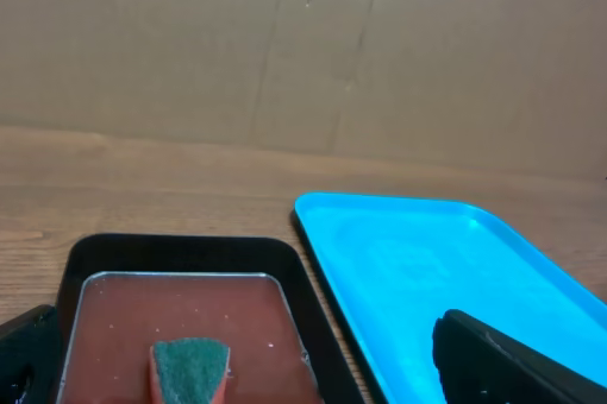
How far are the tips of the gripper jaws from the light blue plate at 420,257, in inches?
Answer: 15.8 in
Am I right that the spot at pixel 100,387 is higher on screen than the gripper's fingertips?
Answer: no
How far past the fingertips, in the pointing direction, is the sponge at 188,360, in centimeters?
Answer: 10.2 cm
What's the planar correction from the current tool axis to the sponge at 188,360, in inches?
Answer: 1.5 in to the left; 5.2 in down
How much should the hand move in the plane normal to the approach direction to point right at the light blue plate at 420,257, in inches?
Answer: 7.8 in to the right; 7.5 in down
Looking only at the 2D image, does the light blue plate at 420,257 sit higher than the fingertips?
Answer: yes
